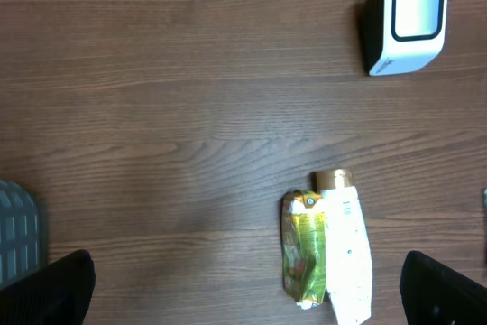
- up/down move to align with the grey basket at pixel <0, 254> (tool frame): 5 in down
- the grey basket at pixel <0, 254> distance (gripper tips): 12 in
